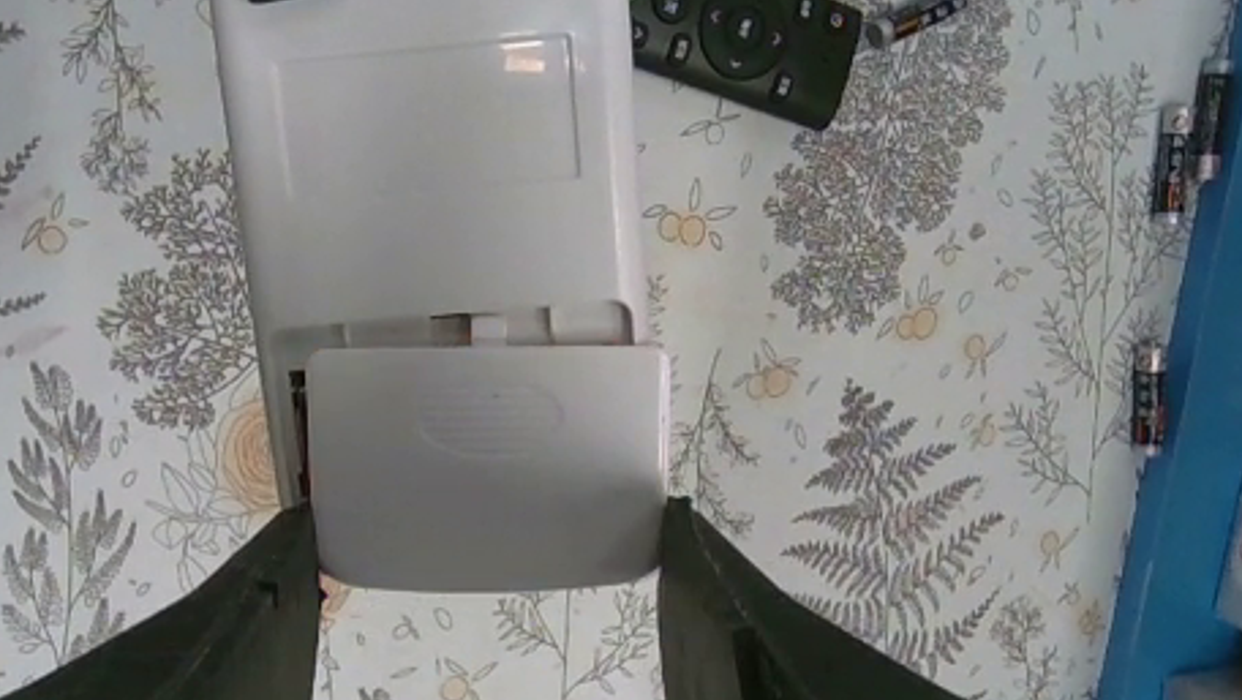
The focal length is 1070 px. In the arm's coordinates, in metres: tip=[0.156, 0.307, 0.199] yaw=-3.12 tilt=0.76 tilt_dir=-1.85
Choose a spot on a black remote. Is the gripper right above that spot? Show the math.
Black remote: at (717, 25)
Going straight down, the gripper lands at: (494, 530)
Gap right in the image ≈ 0.113 m
Gap up in the image ≈ 0.102 m
Image right, in the arm's axes = (cos(yaw), sin(yaw)) = (cos(-3.12), sin(-3.12)) = (-1.000, -0.022)
Image up, in the arm's axes = (-sin(yaw), cos(yaw)) = (0.022, -1.000)
Move = gap right × image right + gap up × image up = 0.113 × (-1.000, -0.022) + 0.102 × (0.022, -1.000) = (-0.111, -0.104) m
New position = tip + move = (0.156, 0.307) + (-0.111, -0.104) = (0.045, 0.203) m
Length of the move = √((-0.111)² + (-0.104)²) = 0.152 m
Lined up (within 0.02 m)? 0.152 ≥ 0.02, so no
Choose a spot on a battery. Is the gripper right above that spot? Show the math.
Battery: at (1177, 115)
Going straight down, the gripper lands at: (494, 530)
Gap right in the image ≈ 0.299 m
Gap up in the image ≈ 0.083 m
Image right, in the arm's axes = (cos(yaw), sin(yaw)) = (cos(-3.12), sin(-3.12)) = (-1.000, -0.022)
Image up, in the arm's axes = (-sin(yaw), cos(yaw)) = (0.022, -1.000)
Move = gap right × image right + gap up × image up = 0.299 × (-1.000, -0.022) + 0.083 × (0.022, -1.000) = (-0.297, -0.090) m
New position = tip + move = (0.156, 0.307) + (-0.297, -0.090) = (-0.141, 0.217) m
Length of the move = √((-0.297)² + (-0.090)²) = 0.310 m
Lined up (within 0.02 m)? 0.310 ≥ 0.02, so no
